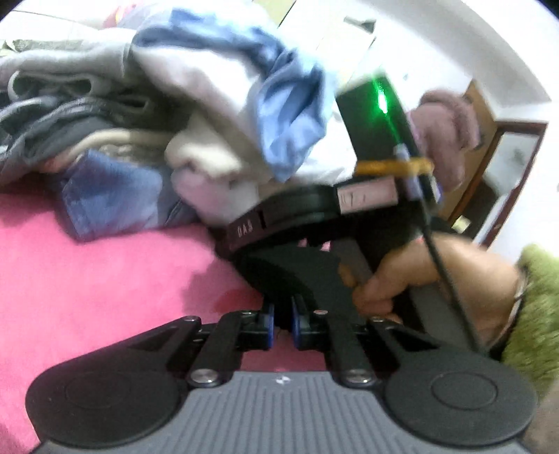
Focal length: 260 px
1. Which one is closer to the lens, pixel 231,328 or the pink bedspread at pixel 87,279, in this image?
Pixel 231,328.
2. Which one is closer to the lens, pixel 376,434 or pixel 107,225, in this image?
Pixel 376,434.
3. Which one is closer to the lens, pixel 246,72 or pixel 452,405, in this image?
Pixel 452,405.
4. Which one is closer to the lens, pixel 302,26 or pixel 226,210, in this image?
Pixel 226,210.
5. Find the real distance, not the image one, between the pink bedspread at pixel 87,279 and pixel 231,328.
11.1 cm.
